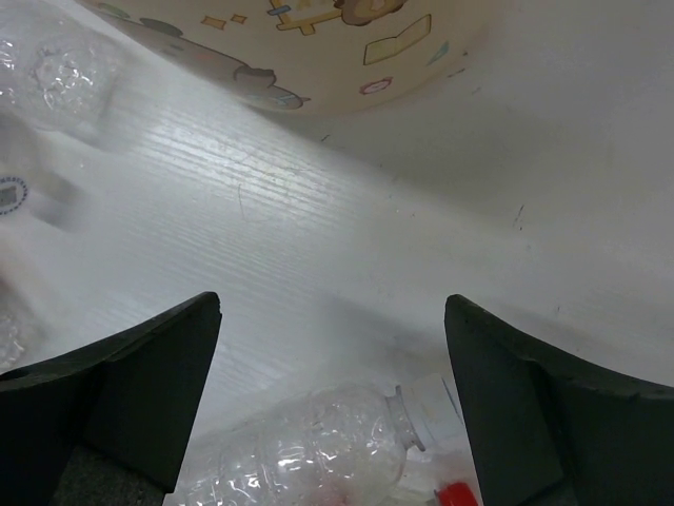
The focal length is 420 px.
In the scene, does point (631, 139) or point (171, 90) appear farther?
point (171, 90)

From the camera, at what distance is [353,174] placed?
23.6 centimetres

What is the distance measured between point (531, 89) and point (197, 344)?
0.687 feet

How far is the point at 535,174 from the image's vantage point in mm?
223

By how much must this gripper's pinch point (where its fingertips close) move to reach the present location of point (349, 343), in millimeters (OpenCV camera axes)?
(7, 35, 90)

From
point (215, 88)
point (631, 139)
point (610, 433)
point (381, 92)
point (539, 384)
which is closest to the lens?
point (610, 433)

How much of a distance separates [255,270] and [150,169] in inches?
3.58

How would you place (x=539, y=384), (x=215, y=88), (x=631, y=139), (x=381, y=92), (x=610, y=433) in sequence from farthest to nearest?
(x=215, y=88) → (x=631, y=139) → (x=381, y=92) → (x=539, y=384) → (x=610, y=433)

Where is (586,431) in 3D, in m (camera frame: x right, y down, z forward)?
(0.036, 0.027, 0.061)

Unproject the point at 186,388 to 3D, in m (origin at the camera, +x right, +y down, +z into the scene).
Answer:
(-0.047, 0.040, 0.120)

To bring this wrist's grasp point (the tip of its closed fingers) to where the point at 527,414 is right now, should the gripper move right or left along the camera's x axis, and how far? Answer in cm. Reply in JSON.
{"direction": "right", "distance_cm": 4.1}

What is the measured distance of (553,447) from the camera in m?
0.070

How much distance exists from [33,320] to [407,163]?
10.16 inches

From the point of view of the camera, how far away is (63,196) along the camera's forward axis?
0.853 ft

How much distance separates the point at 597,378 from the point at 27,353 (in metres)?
0.322

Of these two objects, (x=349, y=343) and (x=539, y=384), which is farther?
(x=349, y=343)

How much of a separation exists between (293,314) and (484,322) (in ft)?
0.490

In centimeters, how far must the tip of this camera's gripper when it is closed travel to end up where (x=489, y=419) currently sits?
6.7

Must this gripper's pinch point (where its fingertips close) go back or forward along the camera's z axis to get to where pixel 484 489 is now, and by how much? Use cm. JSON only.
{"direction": "back", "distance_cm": 4.3}

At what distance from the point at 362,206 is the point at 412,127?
52mm

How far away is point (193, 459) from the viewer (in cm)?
25.4

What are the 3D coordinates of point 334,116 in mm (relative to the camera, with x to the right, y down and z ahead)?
(-7, -76, 236)

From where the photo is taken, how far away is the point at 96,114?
25.5cm

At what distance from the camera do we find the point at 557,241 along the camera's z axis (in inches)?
8.78

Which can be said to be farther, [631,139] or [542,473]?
[631,139]

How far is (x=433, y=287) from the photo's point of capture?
23.2 cm

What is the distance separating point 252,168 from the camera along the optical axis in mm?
244
